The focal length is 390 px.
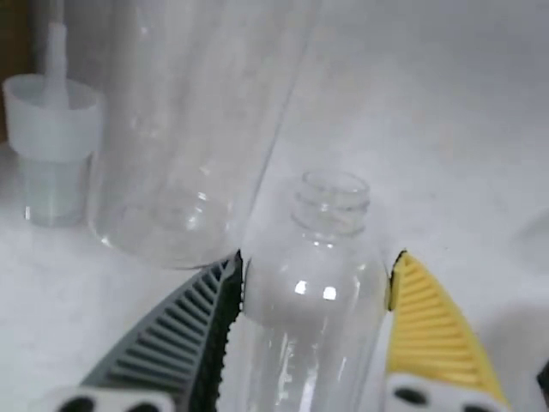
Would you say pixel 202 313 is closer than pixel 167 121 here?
Yes

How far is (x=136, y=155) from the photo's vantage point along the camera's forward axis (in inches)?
5.21

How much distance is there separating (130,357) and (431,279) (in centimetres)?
8.1

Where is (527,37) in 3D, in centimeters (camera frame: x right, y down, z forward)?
(6.8, -4.6, 10.5)

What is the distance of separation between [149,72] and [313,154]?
0.187ft

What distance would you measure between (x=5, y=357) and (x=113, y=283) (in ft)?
0.253

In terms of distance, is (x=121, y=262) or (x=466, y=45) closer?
(x=466, y=45)

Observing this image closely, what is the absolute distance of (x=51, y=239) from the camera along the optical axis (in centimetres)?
15.0

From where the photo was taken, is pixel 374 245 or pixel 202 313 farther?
pixel 374 245

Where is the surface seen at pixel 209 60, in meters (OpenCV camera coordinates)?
(-0.020, -0.044, 0.117)

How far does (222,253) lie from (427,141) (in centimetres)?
7.9

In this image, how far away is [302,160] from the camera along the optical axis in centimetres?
12.5

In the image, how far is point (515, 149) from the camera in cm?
11.6

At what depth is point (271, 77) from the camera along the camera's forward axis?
0.117 meters

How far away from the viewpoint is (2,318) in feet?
0.557

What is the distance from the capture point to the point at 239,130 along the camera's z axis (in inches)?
4.89

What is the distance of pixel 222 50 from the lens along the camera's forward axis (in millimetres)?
116
